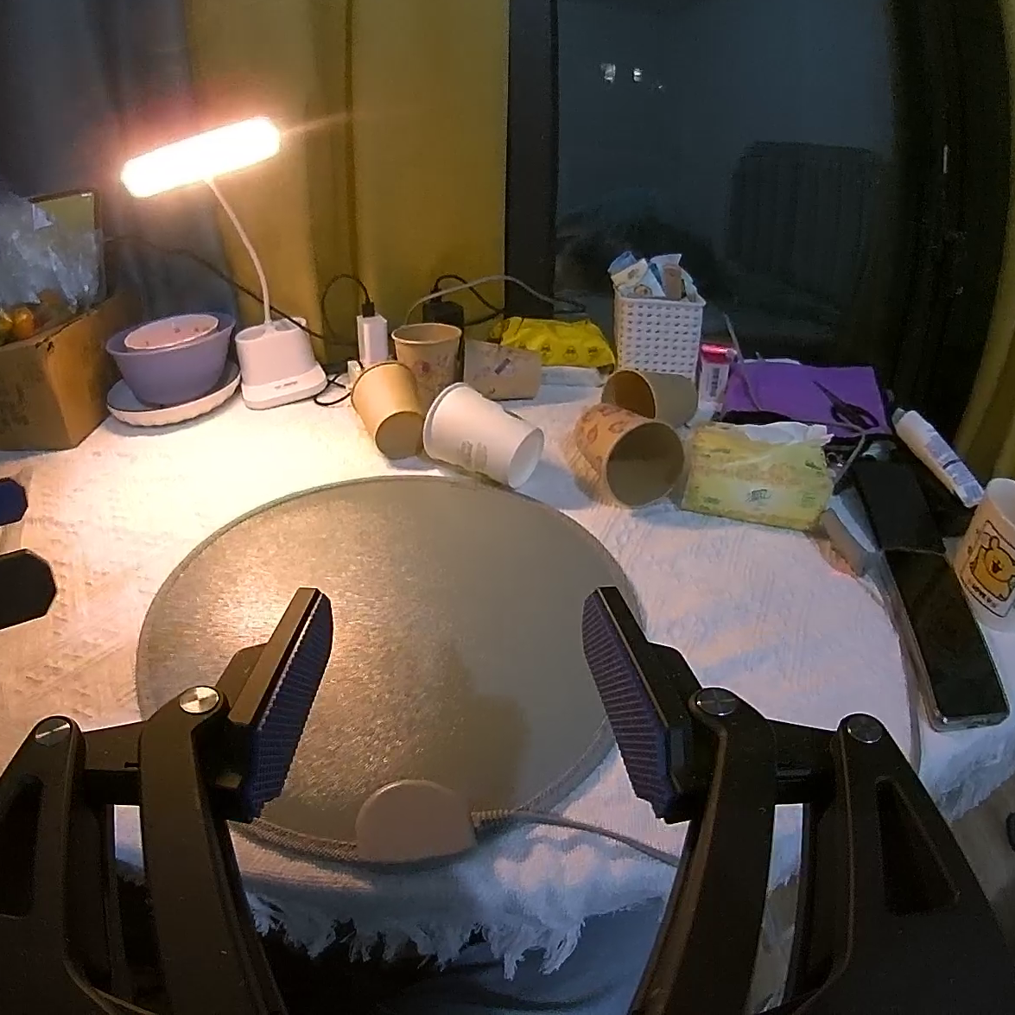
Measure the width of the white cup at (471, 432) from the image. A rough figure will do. roughly 6 cm
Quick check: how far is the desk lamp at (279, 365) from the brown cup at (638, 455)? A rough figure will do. I'd say 43 cm.
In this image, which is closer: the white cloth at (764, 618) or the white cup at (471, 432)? The white cloth, by the look of it.
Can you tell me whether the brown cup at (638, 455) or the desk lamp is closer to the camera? It looks like the brown cup is nearer.
